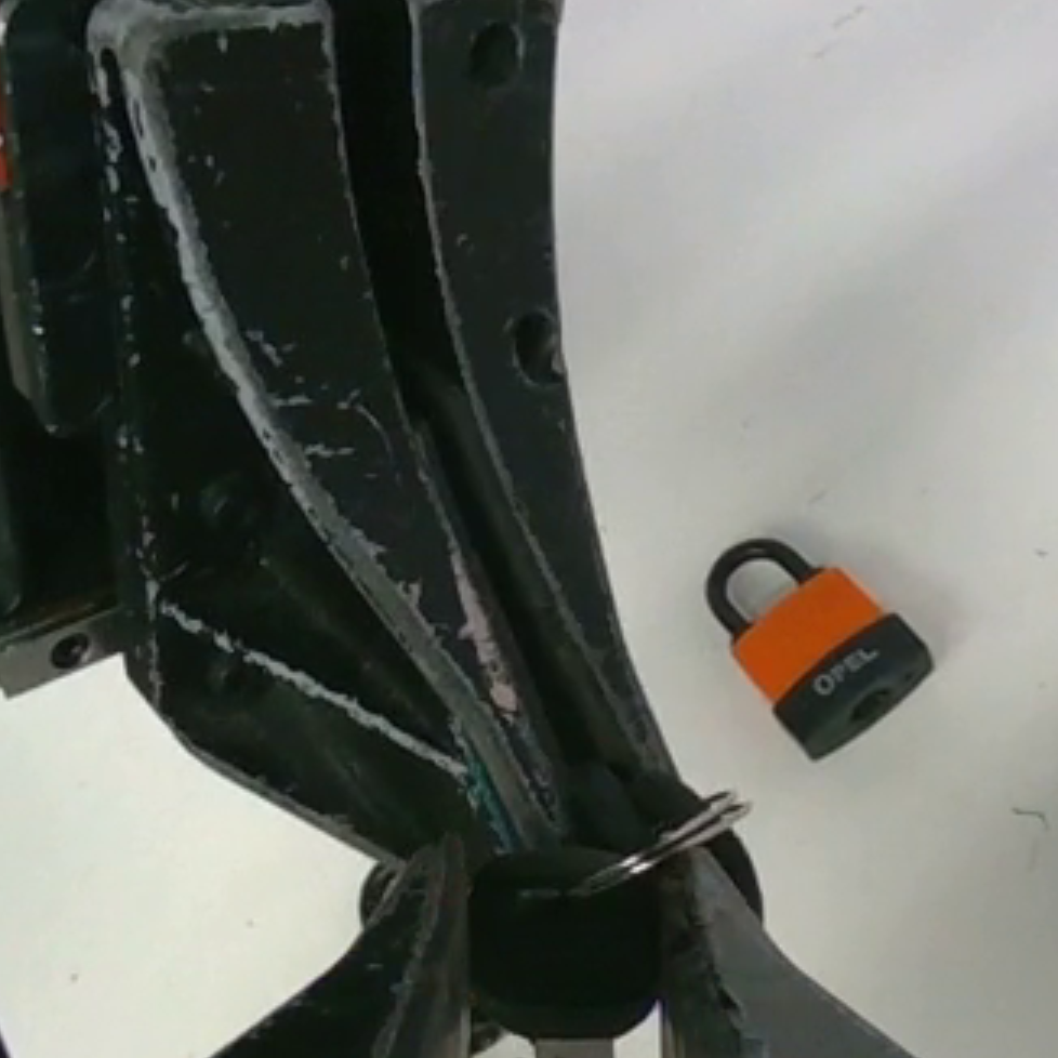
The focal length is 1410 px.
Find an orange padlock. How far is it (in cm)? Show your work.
Pixel: (835, 660)
Opposite edges: (752, 680), (857, 588)
Span in the image = sqrt((857 - 752)^2 + (680 - 588)^2) = 140 px
Physical span ≈ 4.1 cm
Depth = focal length * physical span / span in the image = 1410 * 4.1 / 140 = 41.3 cm
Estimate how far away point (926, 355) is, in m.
0.453
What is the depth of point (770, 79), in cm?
51.4
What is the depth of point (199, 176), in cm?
13.8
